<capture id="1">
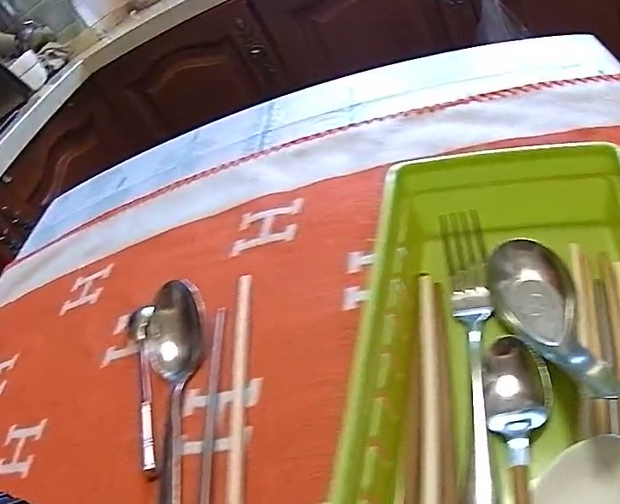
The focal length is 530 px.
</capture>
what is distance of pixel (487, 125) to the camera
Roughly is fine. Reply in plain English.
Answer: Depth: 36 cm.
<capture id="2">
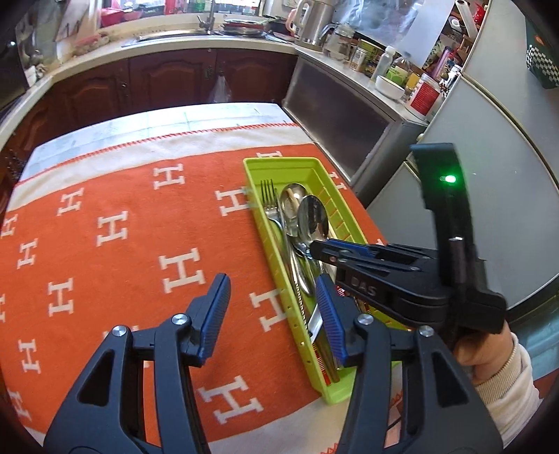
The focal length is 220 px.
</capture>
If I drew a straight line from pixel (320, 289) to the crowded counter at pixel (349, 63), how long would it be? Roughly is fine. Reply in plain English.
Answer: ~105 cm
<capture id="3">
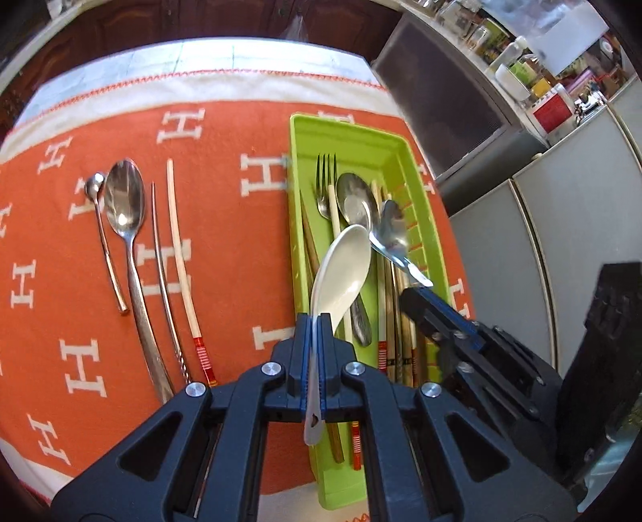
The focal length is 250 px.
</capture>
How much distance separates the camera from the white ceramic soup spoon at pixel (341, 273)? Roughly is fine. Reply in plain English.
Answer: The depth is 14 cm.
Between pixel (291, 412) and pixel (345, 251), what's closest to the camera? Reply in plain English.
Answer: I'd say pixel (291, 412).
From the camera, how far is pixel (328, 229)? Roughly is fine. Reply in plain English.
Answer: 21 cm.
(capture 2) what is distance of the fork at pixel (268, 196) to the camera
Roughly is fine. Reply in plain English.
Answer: Depth: 29 cm.
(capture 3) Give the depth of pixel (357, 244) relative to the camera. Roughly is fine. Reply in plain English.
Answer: Its depth is about 15 cm.
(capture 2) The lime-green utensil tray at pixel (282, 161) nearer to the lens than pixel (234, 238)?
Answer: no
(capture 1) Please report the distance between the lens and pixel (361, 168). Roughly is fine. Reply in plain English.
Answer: I'd say 37 cm.
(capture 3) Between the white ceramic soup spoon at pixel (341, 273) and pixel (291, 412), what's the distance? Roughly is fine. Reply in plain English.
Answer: Best guess: 9 cm.
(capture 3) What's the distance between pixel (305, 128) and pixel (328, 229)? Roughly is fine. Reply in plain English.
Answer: Straight line: 9 cm.
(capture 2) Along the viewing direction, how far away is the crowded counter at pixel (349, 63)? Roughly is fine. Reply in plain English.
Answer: Roughly 75 cm from the viewpoint.
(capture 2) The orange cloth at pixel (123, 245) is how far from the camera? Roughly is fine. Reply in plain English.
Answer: 21 cm, roughly.
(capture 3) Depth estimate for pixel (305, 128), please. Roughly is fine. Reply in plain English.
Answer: Estimated at 19 cm.
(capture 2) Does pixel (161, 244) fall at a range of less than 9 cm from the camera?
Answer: no
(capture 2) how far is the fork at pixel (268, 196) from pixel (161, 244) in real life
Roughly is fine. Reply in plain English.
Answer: It's about 15 cm.
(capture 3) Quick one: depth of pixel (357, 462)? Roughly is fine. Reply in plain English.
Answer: I'd estimate 15 cm.
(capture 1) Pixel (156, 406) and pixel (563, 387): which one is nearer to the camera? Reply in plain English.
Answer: Closer: pixel (563, 387)
